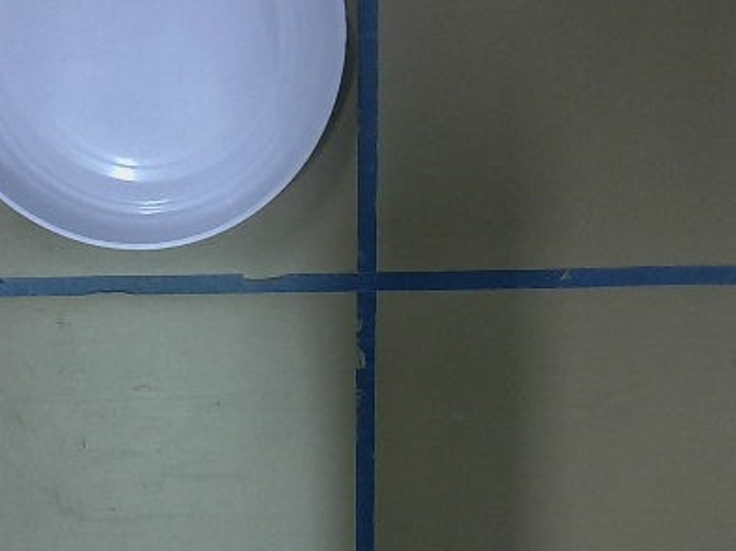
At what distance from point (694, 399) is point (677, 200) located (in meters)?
0.11

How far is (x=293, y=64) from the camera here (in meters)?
0.43

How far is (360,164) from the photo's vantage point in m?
0.44

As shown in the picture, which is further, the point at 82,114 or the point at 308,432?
the point at 308,432

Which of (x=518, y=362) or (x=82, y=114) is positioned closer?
(x=82, y=114)

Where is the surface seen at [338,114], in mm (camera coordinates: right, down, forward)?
(-15, -80, 439)

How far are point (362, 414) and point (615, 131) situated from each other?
0.19m

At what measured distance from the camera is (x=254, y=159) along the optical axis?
16.93 inches

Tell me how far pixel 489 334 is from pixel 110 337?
0.654 ft

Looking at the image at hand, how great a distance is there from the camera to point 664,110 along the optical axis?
453 mm

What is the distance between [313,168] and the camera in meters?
0.44

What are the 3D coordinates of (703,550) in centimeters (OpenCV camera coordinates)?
(18.4, 15.2, 48.6)

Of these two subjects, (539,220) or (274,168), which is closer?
(274,168)

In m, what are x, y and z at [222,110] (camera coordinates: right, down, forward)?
(-0.072, -0.081, 0.430)

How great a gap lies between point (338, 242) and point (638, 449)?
7.75 inches

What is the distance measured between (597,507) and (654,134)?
0.20m

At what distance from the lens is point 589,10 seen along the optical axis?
0.44 metres

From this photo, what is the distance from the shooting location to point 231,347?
1.480 feet

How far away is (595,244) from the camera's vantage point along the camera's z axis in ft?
1.51

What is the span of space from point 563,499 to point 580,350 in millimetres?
83

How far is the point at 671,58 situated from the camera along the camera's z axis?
1.476 ft
